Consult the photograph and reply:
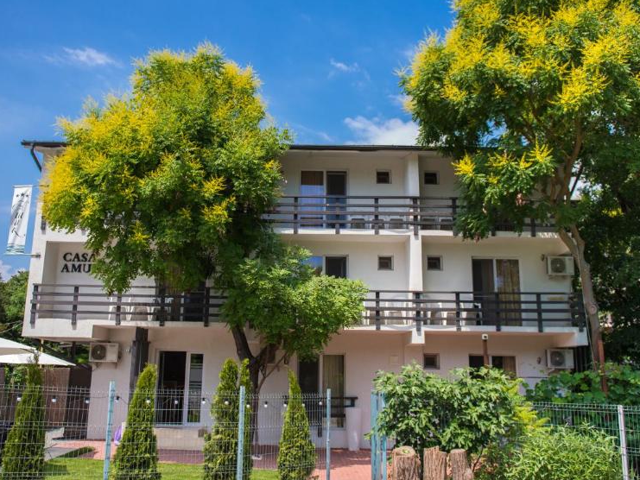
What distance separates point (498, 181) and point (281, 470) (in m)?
8.70

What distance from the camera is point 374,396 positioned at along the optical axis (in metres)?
11.6

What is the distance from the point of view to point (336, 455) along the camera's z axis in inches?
615

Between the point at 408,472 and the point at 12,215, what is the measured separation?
47.6ft

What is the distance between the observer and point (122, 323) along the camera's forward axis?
16.8 meters

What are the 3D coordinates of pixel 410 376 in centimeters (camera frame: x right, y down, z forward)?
(164, 249, 1046)

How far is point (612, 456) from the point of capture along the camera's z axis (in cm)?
934

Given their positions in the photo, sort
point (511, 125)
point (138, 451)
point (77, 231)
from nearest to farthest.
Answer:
1. point (138, 451)
2. point (511, 125)
3. point (77, 231)

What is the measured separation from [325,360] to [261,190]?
6309mm

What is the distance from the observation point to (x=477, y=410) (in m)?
10.1

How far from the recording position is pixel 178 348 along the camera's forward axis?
17772 mm

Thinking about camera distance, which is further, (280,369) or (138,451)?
(280,369)

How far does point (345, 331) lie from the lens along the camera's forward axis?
17441mm

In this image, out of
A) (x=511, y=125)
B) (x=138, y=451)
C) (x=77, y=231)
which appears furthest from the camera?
(x=77, y=231)

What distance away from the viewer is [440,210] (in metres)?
18.6

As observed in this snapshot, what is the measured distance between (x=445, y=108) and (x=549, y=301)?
258 inches

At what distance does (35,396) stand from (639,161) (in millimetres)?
13789

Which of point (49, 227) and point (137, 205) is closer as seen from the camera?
point (137, 205)

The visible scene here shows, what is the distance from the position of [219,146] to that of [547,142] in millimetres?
8521

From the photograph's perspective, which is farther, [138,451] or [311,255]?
[311,255]

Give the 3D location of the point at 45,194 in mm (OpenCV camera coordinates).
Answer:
(-7175, -1185, 14663)

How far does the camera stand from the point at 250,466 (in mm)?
9612

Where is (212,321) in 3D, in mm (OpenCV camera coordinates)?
(-3233, 2437, 16963)
